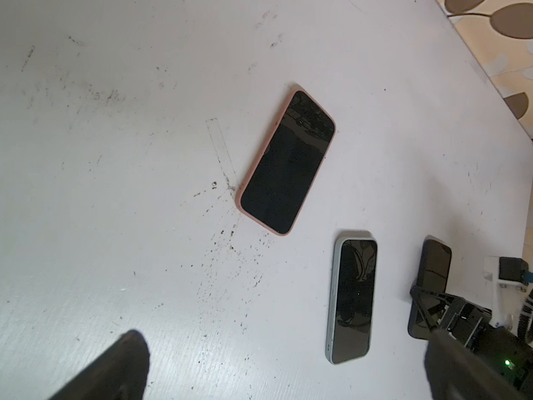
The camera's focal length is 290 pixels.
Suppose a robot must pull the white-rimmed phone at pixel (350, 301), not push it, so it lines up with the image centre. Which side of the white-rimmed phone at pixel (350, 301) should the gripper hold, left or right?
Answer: left
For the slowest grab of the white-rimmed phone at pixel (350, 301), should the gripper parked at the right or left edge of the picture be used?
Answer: left
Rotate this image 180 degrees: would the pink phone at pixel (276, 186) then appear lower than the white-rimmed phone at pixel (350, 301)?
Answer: yes
